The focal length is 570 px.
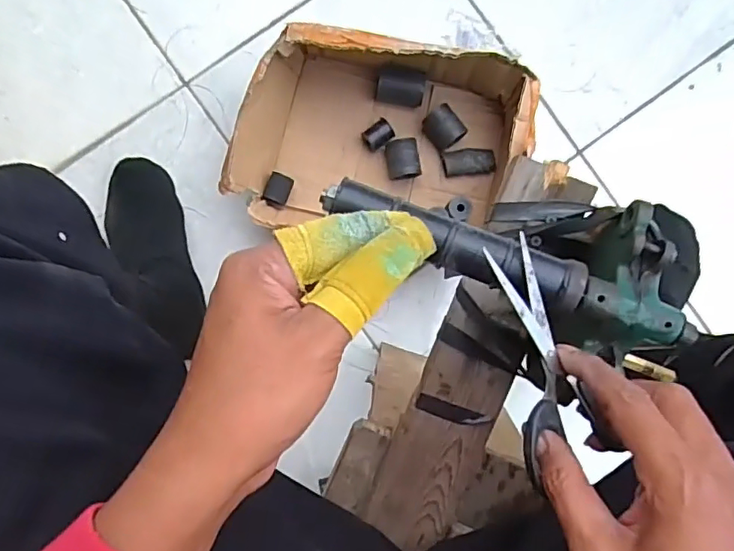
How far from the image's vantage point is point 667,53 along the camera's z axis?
0.82m

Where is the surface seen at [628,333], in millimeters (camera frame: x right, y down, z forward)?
(154, 34, 336)

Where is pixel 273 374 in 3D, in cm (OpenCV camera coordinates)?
(-4.1, 4.3, 24.8)

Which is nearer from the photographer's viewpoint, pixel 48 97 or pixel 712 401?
pixel 712 401

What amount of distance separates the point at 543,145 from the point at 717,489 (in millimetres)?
646

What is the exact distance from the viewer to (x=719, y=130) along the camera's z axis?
84.7cm

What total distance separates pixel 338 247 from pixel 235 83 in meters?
0.60

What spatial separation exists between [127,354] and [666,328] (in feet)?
1.10

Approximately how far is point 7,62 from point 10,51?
1.6 centimetres

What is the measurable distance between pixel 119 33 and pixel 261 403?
742 mm

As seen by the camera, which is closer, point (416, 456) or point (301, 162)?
point (416, 456)

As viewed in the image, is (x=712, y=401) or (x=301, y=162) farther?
(x=301, y=162)

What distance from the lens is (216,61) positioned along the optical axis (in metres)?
0.81

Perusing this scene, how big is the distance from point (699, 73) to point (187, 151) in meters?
0.75

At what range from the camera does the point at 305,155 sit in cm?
79.9

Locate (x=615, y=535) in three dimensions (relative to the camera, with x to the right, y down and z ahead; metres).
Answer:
(0.118, 0.123, 0.271)

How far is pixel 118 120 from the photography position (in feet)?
2.63

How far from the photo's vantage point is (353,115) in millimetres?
796

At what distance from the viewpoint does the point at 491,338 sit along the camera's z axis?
1.446ft

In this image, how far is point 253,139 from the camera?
2.385 ft

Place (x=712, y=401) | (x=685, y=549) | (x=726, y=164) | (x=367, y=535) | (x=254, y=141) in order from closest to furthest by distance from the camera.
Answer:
1. (x=685, y=549)
2. (x=367, y=535)
3. (x=712, y=401)
4. (x=254, y=141)
5. (x=726, y=164)

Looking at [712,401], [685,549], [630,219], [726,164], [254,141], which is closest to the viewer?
[685,549]

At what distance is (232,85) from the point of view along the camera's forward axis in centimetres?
80.4
